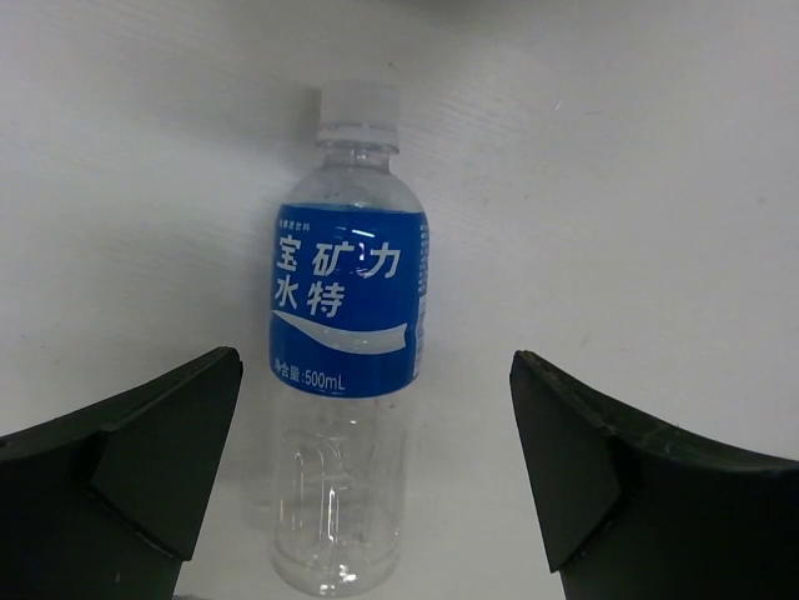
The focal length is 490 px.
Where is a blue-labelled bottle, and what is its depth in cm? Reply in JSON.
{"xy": [351, 228], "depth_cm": 16.7}
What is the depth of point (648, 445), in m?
0.076
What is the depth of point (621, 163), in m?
0.239
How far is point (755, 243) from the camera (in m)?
0.265
